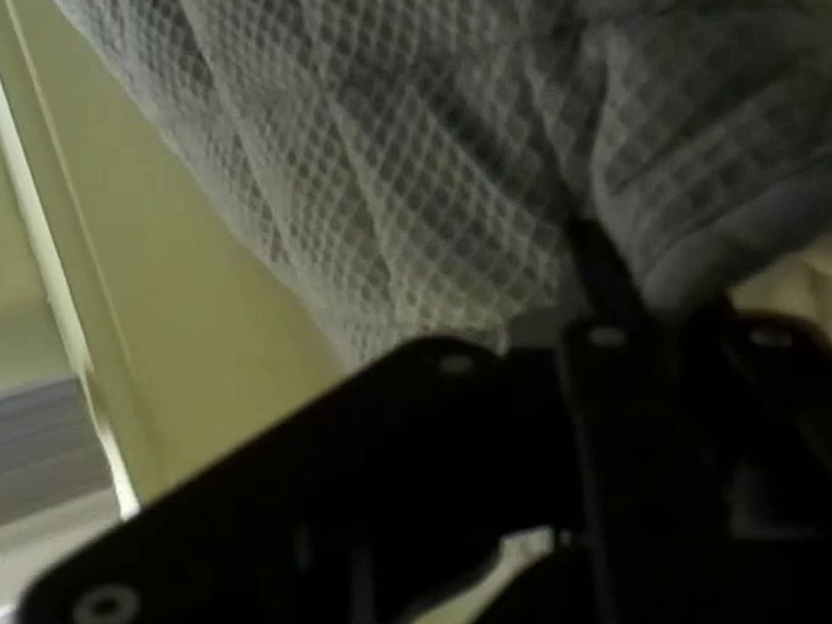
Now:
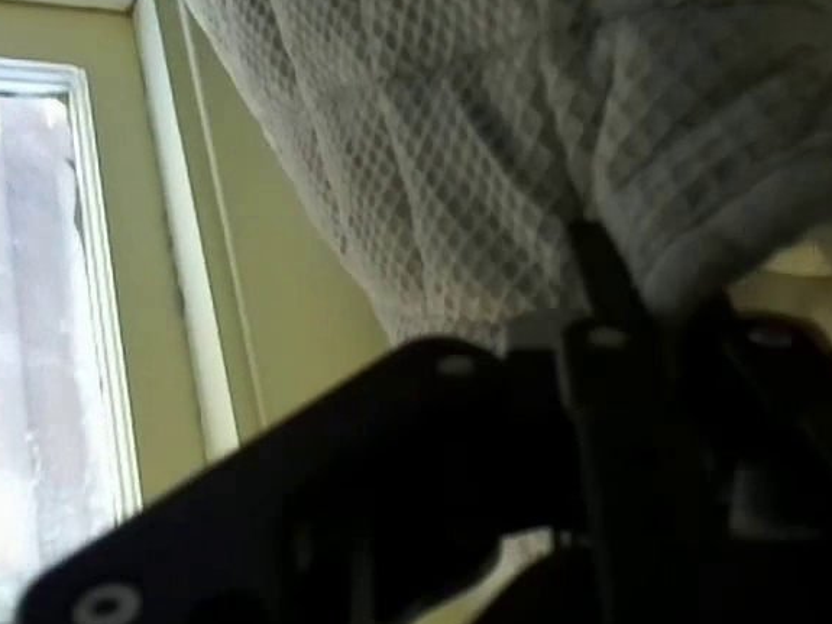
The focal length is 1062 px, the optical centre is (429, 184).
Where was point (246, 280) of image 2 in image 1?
[35, 46]
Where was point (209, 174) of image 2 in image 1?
out of view
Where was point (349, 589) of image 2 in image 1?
on the gripper
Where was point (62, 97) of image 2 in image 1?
out of view
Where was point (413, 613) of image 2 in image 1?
on the gripper
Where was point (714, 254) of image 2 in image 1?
on the gripper
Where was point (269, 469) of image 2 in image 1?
on the gripper
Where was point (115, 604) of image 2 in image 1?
on the gripper
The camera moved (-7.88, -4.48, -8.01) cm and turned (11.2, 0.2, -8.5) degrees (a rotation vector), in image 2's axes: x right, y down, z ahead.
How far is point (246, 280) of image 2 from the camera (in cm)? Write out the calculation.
In image 1: (35, 46)
Lens distortion: small
Without the rotation = (35, 46) rotated by (-11.2, -0.2, 8.5) degrees = (44, 197)
Disparity in x = 44 − 246 = -202 px
Pixels from centre = 44 − 429 = -385 px
Depth = (focal length × move right − pixels from centre × move ahead) ÷ disparity = (1062 × (-7.88) − (-385) × (-8.01)) ÷ (-202) = (-8368.56 − 3083.85) ÷ (-202) = -11452.41 ÷ (-202) = 56.7 cm
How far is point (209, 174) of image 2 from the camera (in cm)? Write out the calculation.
In image 1: out of view, so can't triangulate
Depth by eye ≈ 60.2 cm
